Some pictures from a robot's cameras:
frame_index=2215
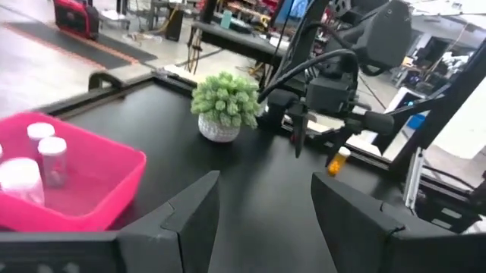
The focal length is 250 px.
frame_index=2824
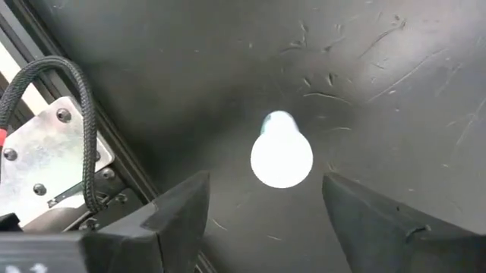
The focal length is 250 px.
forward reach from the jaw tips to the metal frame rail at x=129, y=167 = 8.8 centimetres
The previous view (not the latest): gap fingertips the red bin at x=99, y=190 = 35.0 centimetres
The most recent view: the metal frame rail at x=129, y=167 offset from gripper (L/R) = Left: 10.8 centimetres
